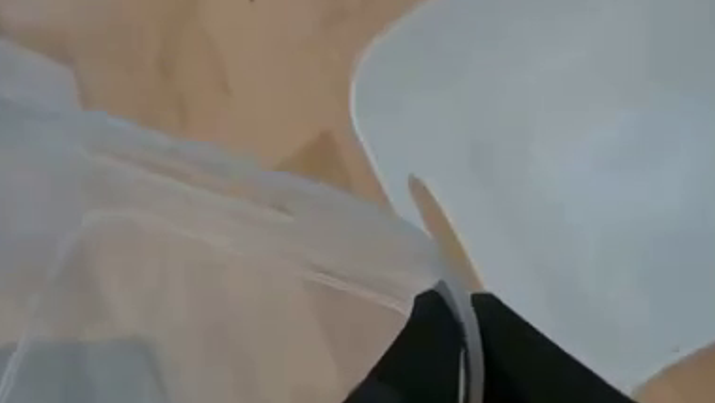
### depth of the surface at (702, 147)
8.6 inches.

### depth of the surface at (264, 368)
12.1 inches.

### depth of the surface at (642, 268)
8.9 inches.

